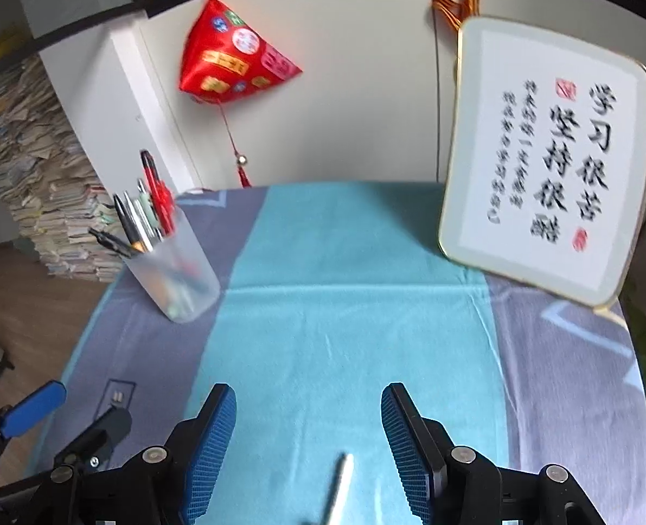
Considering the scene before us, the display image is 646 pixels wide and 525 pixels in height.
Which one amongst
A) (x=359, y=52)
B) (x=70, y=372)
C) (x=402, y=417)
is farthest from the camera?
(x=359, y=52)

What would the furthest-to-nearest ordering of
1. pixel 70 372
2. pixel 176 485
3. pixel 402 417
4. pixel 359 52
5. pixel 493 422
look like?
pixel 359 52 > pixel 70 372 > pixel 493 422 > pixel 402 417 > pixel 176 485

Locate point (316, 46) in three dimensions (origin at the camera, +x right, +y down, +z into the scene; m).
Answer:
(-0.007, -0.370, 0.483)

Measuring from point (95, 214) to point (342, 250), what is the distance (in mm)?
1003

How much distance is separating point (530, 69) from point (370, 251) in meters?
0.24

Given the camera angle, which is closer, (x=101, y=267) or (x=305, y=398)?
(x=305, y=398)

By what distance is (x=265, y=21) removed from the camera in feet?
1.50

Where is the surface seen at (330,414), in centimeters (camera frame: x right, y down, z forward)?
(0.6, 11.0, 22.6)

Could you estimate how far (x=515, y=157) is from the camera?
249mm

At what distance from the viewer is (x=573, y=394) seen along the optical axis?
19.7cm

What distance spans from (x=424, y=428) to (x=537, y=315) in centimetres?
23.6

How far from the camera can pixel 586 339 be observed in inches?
8.88

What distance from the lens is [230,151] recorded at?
67.2cm

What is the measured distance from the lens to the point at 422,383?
23.2 centimetres

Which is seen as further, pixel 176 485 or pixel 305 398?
pixel 305 398

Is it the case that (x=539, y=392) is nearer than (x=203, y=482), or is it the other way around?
(x=203, y=482)

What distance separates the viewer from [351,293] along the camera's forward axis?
30.3cm

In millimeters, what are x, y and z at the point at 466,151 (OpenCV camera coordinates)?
(128, -103, 270)

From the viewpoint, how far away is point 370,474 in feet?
0.62

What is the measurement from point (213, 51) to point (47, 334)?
4.534ft

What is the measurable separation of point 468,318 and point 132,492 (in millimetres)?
269

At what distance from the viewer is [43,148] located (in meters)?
0.76

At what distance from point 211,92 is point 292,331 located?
0.38 meters
